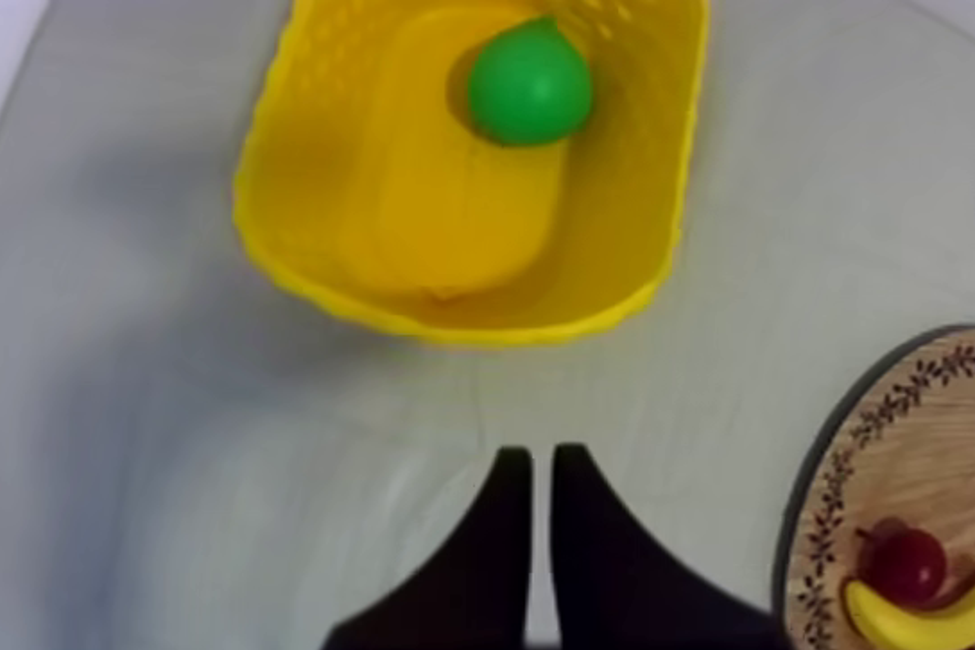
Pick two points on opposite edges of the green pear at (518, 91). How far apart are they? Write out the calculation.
Actual span ≈ 7.0 cm
Opposite edges: (468, 115), (586, 61)
Apparent span = √((586 − 468)² + (115 − 61)²) = 130 px
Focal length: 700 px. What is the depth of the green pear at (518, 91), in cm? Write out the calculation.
Depth = focal length × actual span / apparent span = 700 × 7.0 / 130 = 37.7 cm
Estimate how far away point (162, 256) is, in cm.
38.1
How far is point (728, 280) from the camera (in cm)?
41.5
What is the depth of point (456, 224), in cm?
39.4
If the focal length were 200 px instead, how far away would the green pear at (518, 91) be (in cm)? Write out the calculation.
Depth = focal length × actual span / apparent span = 200 × 7.0 / 130 = 10.8 cm
